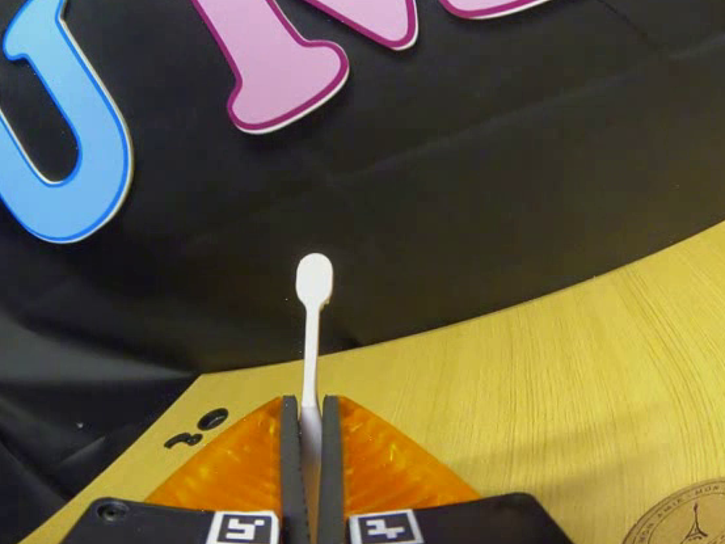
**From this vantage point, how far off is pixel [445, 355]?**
45.2 centimetres

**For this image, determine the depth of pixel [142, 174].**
40.3 centimetres

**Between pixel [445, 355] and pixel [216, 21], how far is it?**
44.6 centimetres

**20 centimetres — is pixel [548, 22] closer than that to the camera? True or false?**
false

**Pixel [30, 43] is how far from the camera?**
29.8 centimetres

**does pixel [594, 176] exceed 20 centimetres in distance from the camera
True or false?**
true

